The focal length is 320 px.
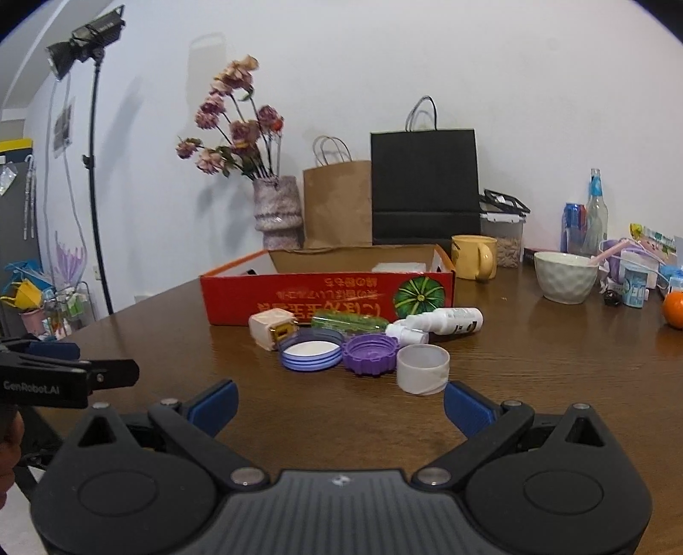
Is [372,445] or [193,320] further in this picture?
[193,320]

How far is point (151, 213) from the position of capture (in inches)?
43.62

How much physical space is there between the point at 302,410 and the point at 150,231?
4.125 feet

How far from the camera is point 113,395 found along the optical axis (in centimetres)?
25.2

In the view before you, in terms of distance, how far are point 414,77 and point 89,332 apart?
3.092ft

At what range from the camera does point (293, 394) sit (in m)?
0.257

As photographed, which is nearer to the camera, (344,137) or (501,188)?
(501,188)

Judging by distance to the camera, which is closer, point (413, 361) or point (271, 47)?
point (413, 361)

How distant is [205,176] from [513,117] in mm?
983

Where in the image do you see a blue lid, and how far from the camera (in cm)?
[311, 347], 31.0 cm

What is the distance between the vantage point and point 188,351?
346mm

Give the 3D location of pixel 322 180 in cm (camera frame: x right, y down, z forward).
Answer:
(-5.6, -34.0, 80.0)

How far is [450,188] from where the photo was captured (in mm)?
644

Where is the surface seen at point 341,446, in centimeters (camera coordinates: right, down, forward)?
(-0.1, 9.0, 19.5)

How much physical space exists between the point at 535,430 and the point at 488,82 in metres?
0.875

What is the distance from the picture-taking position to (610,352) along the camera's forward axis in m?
0.259

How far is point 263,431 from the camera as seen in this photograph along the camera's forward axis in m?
0.211

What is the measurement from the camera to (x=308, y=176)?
0.822 m
